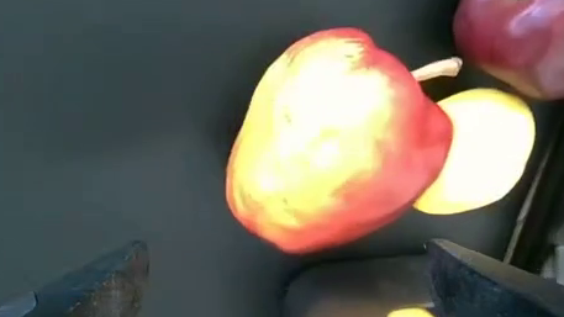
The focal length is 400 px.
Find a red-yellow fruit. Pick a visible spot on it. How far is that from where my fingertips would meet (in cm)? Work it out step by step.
Where the fingertips would meet: pixel (298, 265), depth ≈ 10.9 cm
Red-yellow fruit: pixel (341, 141), depth ≈ 13.9 cm
Forward = object depth - fingertip depth = 13.9 - 10.9 = 3.0 cm
Right of the fingertips ≈ 1.8 cm
Down from the fingertips ≈ -3.8 cm
Straight-line distance = √(forward² + right² + down²) = √(3.0² + 1.8² + (-3.8)²) = 5.2 cm
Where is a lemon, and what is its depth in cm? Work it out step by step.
Pixel: (483, 147)
Edges: (465, 211), (493, 88)
Apparent size = √((493 - 465)² + (211 - 88)²) = 126 px
Actual size ≈ 6.1 cm
Depth = focal length · actual size / apparent size = 400 · 6.1 / 126 = 19.4 cm
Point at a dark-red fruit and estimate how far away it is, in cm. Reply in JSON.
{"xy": [557, 24], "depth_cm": 16.6}
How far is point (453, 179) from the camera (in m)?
0.190
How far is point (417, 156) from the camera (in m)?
0.146
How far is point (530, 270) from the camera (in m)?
0.273
